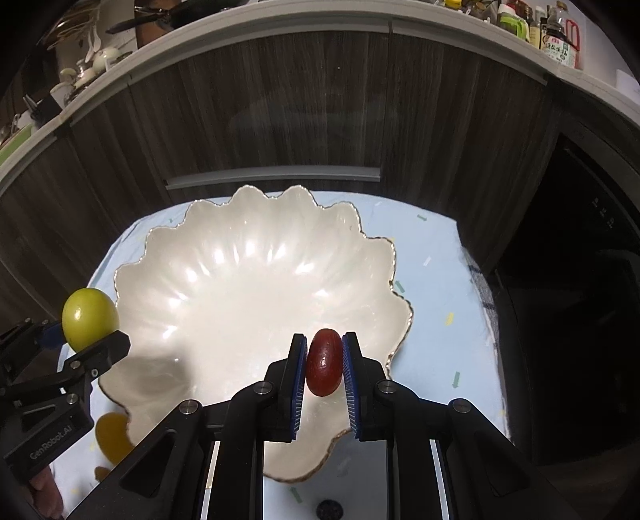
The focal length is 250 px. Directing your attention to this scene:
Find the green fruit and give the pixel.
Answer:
(90, 317)

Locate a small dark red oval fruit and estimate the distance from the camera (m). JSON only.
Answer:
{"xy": [324, 362], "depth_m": 0.104}

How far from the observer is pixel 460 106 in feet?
1.133

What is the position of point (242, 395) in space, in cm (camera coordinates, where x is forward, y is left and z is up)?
(6.8, 2.5, -3.7)

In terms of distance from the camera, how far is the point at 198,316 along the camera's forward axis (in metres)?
0.237

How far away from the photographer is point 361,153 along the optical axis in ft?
1.566

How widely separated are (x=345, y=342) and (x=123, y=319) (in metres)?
0.228

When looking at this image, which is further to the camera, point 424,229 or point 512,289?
point 512,289

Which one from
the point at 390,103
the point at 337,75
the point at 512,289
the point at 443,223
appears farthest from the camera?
the point at 512,289

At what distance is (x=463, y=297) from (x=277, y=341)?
0.195 m

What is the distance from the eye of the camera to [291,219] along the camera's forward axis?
262 millimetres

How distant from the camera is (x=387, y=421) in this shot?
0.063 m

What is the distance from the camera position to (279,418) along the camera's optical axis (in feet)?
0.207

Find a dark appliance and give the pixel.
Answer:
[579, 280]

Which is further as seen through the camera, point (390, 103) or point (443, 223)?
point (390, 103)

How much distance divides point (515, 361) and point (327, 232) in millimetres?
645

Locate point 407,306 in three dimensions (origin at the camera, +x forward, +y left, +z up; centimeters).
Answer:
(16.1, -5.8, -2.0)

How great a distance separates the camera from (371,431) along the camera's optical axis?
0.200 feet

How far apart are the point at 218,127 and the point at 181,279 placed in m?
0.392

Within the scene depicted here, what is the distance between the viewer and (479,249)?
64.6 cm
